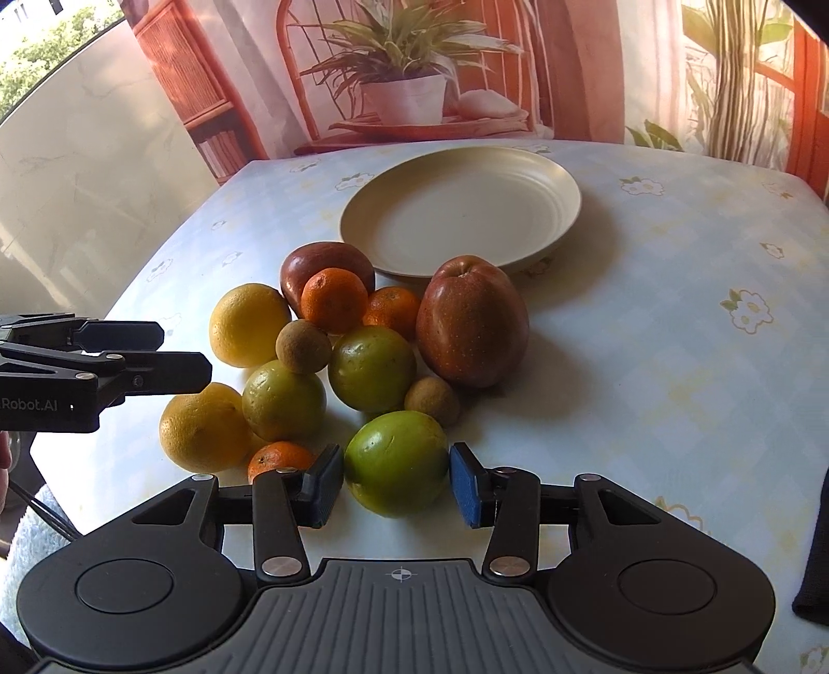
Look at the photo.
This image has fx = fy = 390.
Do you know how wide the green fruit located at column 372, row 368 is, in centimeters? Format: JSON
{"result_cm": 4.4}
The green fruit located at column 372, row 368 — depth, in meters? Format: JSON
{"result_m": 0.199}
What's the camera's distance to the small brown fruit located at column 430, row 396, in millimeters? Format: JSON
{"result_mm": 195}
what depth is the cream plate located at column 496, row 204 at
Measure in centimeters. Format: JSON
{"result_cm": 31.0}
